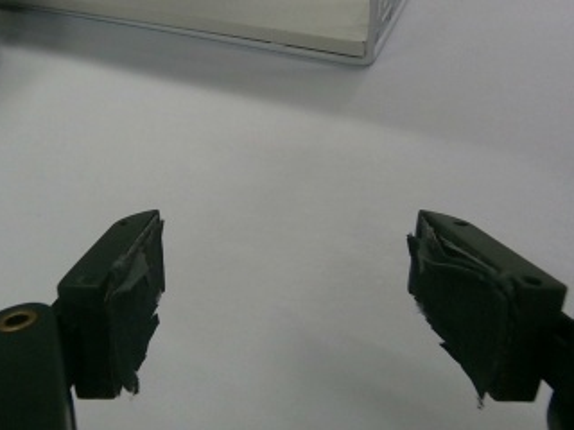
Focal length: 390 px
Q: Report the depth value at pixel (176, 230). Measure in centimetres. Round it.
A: 18
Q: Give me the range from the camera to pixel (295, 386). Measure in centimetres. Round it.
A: 14
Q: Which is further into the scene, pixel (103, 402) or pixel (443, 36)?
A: pixel (443, 36)
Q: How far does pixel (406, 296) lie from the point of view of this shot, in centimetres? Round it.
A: 16
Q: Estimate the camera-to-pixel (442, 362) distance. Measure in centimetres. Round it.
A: 14
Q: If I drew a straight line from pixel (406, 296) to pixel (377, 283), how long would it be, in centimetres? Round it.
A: 1
